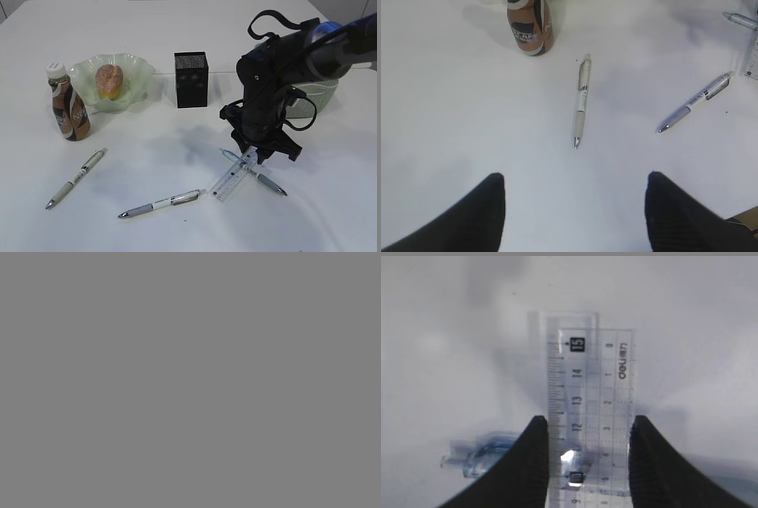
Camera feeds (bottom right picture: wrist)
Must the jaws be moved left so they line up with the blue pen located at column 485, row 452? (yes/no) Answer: yes
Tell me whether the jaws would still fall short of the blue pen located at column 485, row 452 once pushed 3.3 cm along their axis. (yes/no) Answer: no
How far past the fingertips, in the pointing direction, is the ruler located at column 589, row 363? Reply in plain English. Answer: Depth-wise, along the approach, the ruler located at column 589, row 363 lies in front of the fingers by 2.0 cm.
